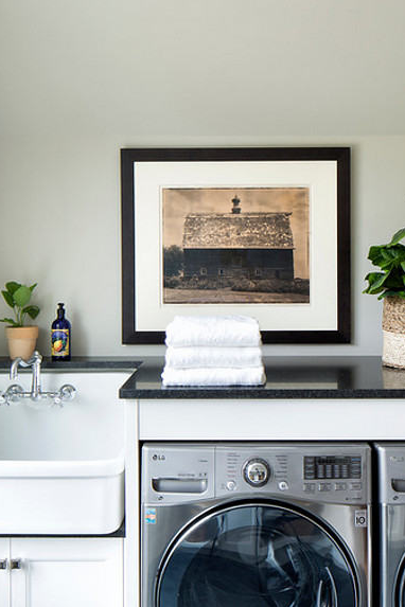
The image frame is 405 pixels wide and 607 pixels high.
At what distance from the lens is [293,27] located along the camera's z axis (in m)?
2.51

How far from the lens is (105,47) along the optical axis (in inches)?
102

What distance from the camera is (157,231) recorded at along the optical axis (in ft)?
8.99

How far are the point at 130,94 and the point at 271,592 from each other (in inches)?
72.2

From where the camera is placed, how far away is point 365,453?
179 cm

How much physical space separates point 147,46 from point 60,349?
1.12 m

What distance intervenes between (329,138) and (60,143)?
1.02m

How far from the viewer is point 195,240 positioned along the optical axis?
107 inches

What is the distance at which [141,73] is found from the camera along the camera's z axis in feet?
8.66

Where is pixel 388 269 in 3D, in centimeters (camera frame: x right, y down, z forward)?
(59, -11, 223)

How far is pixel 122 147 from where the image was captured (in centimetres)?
278

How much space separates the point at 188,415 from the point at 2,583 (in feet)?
2.54

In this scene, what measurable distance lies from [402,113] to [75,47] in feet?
3.95

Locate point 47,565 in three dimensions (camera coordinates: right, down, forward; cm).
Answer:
(-46, 77, 201)

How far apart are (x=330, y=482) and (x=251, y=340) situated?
1.44 ft

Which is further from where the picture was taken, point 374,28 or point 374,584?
point 374,28

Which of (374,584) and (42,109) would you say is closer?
(374,584)

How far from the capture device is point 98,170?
279 centimetres

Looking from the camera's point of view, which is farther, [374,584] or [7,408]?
[7,408]

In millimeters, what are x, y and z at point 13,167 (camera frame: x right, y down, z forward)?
(-717, -507, 2797)

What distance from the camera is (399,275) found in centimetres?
226
